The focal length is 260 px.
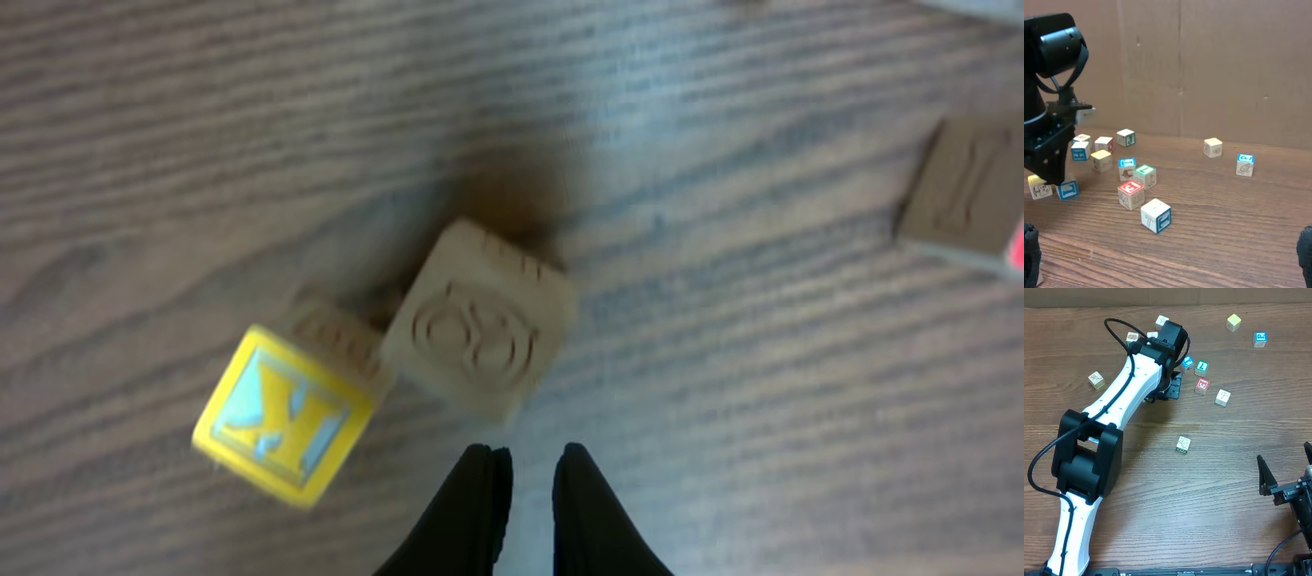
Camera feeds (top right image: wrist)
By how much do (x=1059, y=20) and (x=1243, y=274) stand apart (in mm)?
369

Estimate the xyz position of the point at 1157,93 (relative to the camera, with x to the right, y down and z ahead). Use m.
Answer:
(-0.026, -0.122, 0.635)

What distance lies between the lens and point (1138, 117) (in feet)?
2.22

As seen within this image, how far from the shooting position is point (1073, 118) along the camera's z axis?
38.4cm

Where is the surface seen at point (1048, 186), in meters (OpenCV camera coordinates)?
(-0.198, 0.071, 0.434)

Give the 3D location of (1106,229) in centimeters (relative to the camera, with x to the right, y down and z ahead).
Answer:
(-8.5, 11.9, 36.5)

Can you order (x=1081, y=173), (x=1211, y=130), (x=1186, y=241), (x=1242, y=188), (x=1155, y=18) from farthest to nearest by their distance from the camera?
1. (x=1211, y=130)
2. (x=1155, y=18)
3. (x=1081, y=173)
4. (x=1242, y=188)
5. (x=1186, y=241)

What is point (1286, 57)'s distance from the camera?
51.6cm

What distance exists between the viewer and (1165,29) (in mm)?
567

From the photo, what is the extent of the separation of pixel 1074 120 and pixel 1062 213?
14.2cm

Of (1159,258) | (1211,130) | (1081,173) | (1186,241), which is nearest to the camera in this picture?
(1159,258)

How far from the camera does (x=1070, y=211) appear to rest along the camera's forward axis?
0.40 m

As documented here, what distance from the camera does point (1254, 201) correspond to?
0.41m

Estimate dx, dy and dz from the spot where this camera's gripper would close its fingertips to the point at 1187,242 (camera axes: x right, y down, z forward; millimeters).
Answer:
(24, 95, 244)

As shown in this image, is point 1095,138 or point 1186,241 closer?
point 1186,241

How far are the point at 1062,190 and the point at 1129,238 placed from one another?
14.8 cm

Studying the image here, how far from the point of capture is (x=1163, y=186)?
45.5 centimetres

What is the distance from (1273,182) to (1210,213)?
14.7cm

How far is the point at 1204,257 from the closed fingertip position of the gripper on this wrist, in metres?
0.25

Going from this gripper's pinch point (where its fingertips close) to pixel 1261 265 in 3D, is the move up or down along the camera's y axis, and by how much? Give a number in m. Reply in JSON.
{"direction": "down", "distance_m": 0.109}

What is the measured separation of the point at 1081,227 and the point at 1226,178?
0.26m

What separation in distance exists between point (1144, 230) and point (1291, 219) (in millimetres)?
212

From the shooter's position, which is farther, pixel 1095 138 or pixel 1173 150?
pixel 1095 138

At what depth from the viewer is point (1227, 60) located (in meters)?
0.55

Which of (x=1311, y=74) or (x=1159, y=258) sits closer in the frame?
(x=1159, y=258)

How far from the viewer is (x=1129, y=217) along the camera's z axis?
38.6 cm

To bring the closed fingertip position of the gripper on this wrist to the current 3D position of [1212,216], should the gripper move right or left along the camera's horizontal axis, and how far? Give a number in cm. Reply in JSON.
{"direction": "right", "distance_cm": 6.4}
